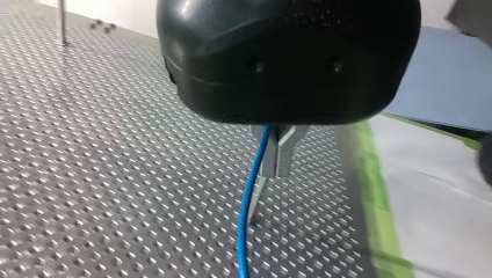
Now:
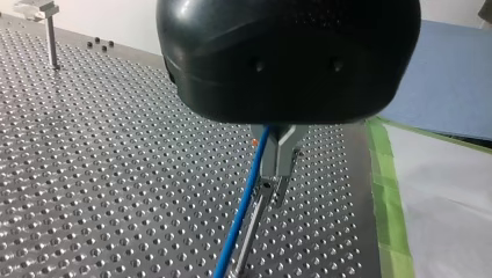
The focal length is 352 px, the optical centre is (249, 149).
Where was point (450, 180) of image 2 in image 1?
[423, 157]
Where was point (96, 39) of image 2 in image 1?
[98, 21]
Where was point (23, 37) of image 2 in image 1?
[30, 16]
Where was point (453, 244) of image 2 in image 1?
[426, 207]
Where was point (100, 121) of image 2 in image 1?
[112, 92]
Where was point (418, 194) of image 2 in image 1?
[396, 166]
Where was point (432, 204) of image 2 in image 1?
[408, 175]
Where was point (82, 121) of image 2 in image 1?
[96, 92]
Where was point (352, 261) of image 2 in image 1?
[342, 214]
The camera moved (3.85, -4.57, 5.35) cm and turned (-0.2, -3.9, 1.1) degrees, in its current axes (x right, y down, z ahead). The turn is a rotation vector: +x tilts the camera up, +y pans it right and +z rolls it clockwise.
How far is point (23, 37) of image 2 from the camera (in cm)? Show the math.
Same point in image 1: (30, 16)
Lens distortion: small
Without the rotation = (30, 16) rotated by (0.2, 3.9, -1.1) degrees = (59, 24)
Disparity in x = 59 − 23 = 36 px
Pixels from centre = 59 − 249 = -190 px
Depth = (focal length × move right − pixels from centre × move ahead) / disparity = (352 × 3.85 − (-190) × 5.35) / 36 = (1355.2 − (-1016.5)) / 36 = 2371.7 / 36 = 65.9 cm
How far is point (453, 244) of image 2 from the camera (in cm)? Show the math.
Same point in image 1: (426, 207)
Lens distortion: small
Without the rotation = (426, 207) rotated by (0.2, 3.9, -1.1) degrees = (458, 204)
Disparity in y = 204 − 244 = -40 px
Pixels from centre = 204 − 149 = 55 px
Depth = (focal length × move down − pixels from centre × move ahead) / disparity = (352 × (-4.57) − 55 × 5.35) / (-40) = (-1608.64 − 294.25) / (-40) = -1902.89 / (-40) = 47.6 cm
